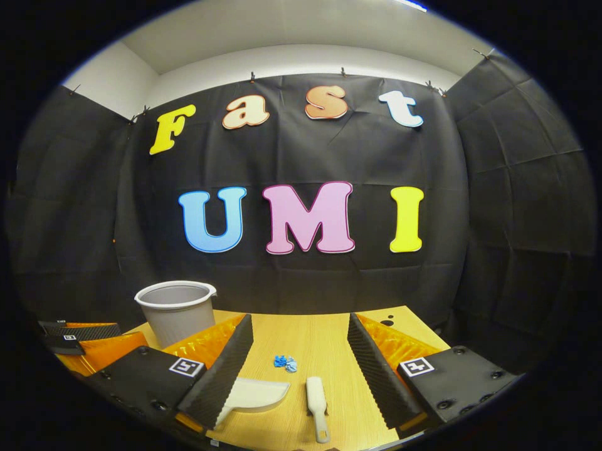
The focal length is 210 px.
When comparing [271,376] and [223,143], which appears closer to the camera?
[271,376]

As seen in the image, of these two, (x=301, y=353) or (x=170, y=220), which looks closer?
(x=301, y=353)

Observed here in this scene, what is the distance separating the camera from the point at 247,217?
835 mm

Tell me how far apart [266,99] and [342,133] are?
0.453 m

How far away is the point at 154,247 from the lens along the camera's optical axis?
0.856 meters

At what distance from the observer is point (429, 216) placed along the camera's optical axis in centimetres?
79.8

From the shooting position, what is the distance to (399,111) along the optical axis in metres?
0.814

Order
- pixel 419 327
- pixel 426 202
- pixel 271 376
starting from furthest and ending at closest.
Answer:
1. pixel 426 202
2. pixel 419 327
3. pixel 271 376

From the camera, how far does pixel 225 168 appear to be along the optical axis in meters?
0.841

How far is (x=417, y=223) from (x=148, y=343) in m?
1.214

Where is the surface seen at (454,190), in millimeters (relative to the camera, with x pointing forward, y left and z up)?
(788, -782, 210)

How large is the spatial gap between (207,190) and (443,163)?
1.168 meters

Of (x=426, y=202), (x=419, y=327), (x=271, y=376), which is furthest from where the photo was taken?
(x=426, y=202)

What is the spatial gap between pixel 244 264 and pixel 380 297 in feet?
2.072

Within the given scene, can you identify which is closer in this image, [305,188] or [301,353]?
[301,353]

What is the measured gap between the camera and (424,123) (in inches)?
31.43

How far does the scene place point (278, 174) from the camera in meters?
0.831

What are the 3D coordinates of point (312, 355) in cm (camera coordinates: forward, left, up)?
(48.5, -3.7, -44.1)

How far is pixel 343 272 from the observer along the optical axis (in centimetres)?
81.4

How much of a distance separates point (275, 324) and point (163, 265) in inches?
26.13

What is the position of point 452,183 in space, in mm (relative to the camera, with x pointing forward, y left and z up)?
(790, -770, 250)

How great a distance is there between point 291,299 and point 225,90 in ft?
4.301

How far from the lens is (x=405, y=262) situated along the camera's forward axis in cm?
80.2
